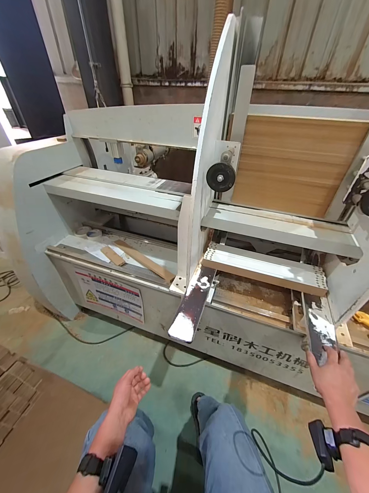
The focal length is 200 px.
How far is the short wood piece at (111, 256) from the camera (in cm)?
97.3
